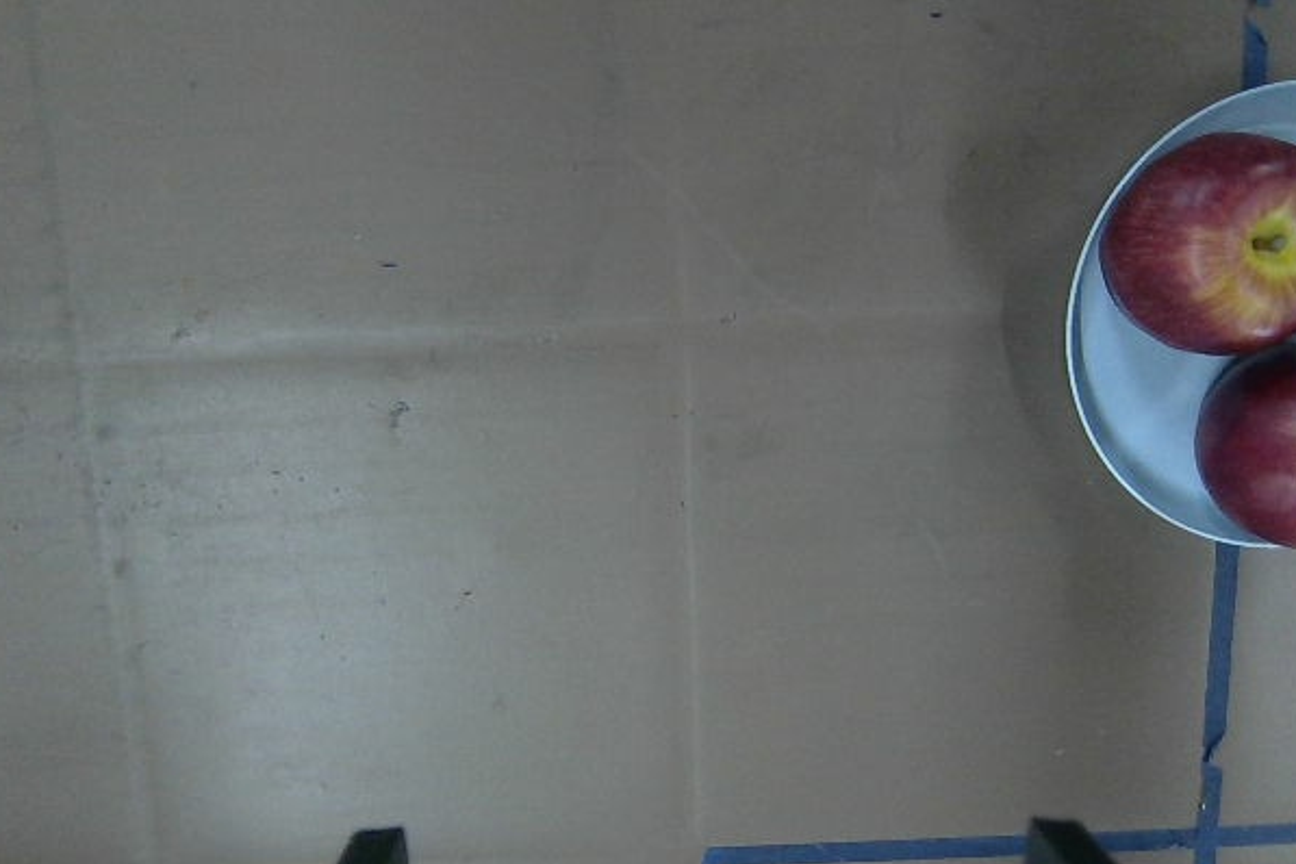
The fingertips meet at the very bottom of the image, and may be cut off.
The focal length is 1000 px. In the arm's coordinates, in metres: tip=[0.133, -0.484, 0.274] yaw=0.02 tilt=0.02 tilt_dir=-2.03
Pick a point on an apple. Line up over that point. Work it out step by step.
Apple: pixel (1212, 246)
Spot straight below the gripper: (673, 548)
Gap right in the image ≈ 0.185 m
Gap up in the image ≈ 0.115 m
Image right, in the arm's axes = (cos(yaw), sin(yaw)) = (cos(0.02), sin(0.02)) = (1.000, 0.020)
Image up, in the arm's axes = (-sin(yaw), cos(yaw)) = (-0.020, 1.000)
Move = gap right × image right + gap up × image up = 0.185 × (1.000, 0.020) + 0.115 × (-0.020, 1.000) = (0.183, 0.119) m
Target = tip + move = (0.133, -0.484) + (0.183, 0.119) = (0.316, -0.365) m
Distance to move = √(0.183² + 0.119²) = 0.218 m
Lined up before the move (within 0.02 m)? 0.218 ≥ 0.02, so no
